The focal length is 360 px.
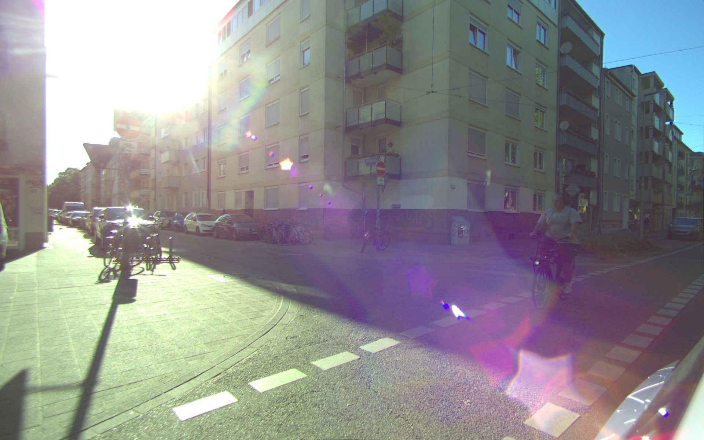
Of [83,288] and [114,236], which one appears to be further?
[114,236]

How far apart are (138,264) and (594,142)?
1311 inches

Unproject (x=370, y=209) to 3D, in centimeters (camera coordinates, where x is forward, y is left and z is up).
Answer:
(2154, -140, 33)

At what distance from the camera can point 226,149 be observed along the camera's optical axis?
30538 mm

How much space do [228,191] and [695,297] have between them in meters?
28.7

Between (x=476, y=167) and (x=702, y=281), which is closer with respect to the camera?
(x=702, y=281)

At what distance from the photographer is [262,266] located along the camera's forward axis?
1003 centimetres

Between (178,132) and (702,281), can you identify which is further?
(178,132)

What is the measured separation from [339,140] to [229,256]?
10.8 meters

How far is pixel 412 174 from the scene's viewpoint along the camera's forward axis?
19.1 meters

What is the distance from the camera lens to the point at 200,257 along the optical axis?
11669 mm

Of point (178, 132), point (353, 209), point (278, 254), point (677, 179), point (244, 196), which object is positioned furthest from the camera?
point (677, 179)

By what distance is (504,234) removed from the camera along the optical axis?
68.6 ft

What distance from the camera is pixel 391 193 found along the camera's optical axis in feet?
66.4

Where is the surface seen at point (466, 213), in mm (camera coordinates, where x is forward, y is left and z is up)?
(18387, -6049, 90)

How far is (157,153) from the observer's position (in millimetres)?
47175

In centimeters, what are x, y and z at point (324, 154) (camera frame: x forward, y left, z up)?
(2011, 125, 325)

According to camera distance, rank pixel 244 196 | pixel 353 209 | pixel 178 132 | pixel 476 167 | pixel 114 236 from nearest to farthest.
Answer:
pixel 114 236
pixel 476 167
pixel 353 209
pixel 244 196
pixel 178 132

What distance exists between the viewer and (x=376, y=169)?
14274mm

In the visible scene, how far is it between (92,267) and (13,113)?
8247 mm

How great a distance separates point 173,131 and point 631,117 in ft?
160

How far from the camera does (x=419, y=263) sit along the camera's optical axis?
1121cm

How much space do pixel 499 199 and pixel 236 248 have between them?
14.6 metres
